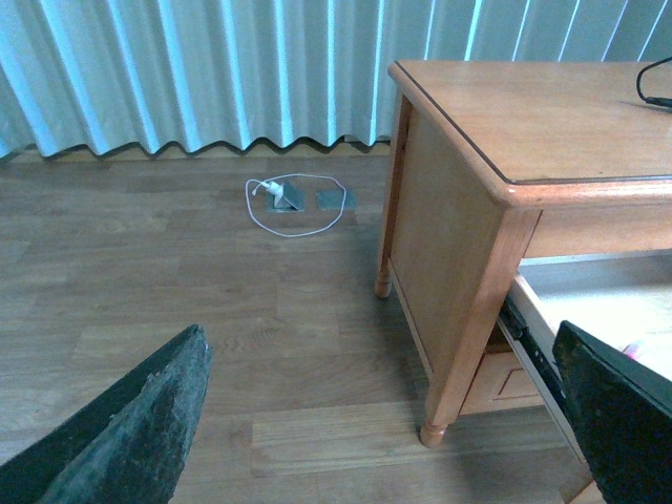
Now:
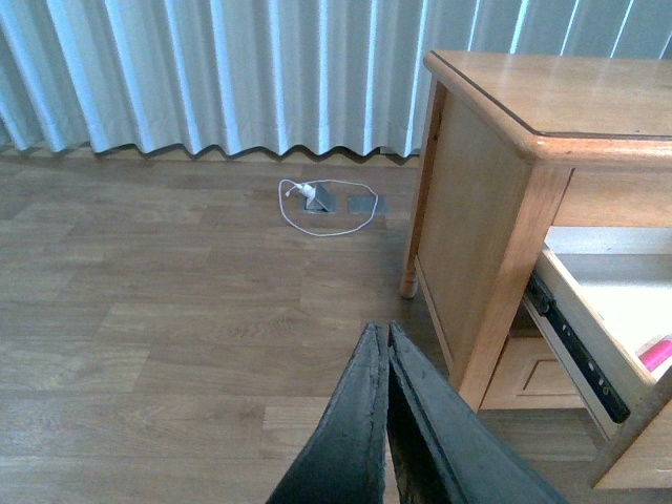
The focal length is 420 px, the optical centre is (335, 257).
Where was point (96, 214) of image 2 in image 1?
[53, 228]
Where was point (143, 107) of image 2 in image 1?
[92, 107]
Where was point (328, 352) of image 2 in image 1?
[309, 360]
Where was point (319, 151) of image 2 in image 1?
[283, 144]
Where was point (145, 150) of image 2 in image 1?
[98, 151]
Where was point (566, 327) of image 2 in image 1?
[538, 353]
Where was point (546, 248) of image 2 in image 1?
[518, 274]
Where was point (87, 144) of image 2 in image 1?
[33, 146]
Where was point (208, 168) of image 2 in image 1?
[168, 167]
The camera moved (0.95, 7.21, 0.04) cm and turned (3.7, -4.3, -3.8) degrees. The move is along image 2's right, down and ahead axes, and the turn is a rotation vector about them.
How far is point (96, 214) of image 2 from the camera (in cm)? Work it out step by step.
Match in image 1: (53, 228)
Lens distortion: small
Without the rotation = (53, 228) rotated by (-3.7, 4.3, 3.8) degrees = (99, 239)
Disparity in y = 239 - 214 = 25 px
Pixels from centre = 239 - 257 = -18 px
Depth = (focal length * move down - pixels from centre * move ahead) / disparity = (420 * 7.21 - (-18) * 0.04) / 25 = (3028.2 - (-0.72)) / 25 = 3028.92 / 25 = 121.2 cm
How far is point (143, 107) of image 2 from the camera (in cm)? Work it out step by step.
Match in image 1: (92, 107)
Lens distortion: small
Without the rotation = (92, 107) rotated by (-3.7, 4.3, 3.8) degrees = (146, 128)
Disparity in y = 128 - 107 = 21 px
Pixels from centre = 128 - 257 = -129 px
Depth = (focal length * move down - pixels from centre * move ahead) / disparity = (420 * 7.21 - (-129) * 0.04) / 21 = (3028.2 - (-5.16)) / 21 = 3033.36 / 21 = 144.4 cm
